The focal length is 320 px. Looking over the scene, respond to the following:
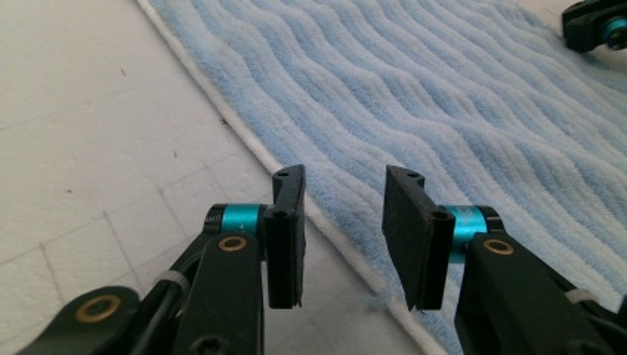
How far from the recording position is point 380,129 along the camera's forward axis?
163 millimetres

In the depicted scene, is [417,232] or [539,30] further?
[539,30]

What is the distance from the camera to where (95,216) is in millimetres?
115

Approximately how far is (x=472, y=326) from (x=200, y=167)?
4.34 inches

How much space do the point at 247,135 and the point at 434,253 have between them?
0.332 feet

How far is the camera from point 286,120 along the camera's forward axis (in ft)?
0.511

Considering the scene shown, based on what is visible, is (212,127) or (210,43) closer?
(212,127)

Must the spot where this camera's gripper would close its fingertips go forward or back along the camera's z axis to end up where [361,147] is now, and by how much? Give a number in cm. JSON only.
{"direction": "forward", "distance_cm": 4.1}

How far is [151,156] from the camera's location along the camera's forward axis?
0.133 meters

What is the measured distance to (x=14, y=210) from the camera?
0.368 ft

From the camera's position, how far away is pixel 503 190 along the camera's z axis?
0.507ft

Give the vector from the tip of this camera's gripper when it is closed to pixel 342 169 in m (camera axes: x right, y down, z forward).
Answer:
(0.003, -0.011, 0.032)

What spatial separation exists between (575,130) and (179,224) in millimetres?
223

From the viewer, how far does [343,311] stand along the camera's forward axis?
0.112 m

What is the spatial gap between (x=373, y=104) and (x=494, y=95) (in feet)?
0.270

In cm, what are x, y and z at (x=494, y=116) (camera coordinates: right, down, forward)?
(10.4, -3.5, 18.4)

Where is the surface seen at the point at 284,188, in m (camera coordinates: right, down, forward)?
(-0.008, 0.003, 0.084)

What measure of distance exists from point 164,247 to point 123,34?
0.413 feet

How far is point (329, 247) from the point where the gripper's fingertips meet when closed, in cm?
2.3

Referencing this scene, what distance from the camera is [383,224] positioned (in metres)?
0.100

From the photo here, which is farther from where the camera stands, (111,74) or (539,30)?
(539,30)

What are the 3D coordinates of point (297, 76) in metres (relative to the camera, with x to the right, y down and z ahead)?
(-0.009, -0.055, 0.175)

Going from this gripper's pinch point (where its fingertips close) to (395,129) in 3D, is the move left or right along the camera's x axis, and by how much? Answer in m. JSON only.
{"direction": "right", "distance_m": 0.032}

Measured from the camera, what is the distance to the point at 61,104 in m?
0.139

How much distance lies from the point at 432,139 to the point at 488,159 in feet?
0.100

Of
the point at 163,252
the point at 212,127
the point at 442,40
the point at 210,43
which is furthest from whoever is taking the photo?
the point at 442,40

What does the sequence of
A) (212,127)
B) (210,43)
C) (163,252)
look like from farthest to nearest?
(210,43) > (212,127) > (163,252)
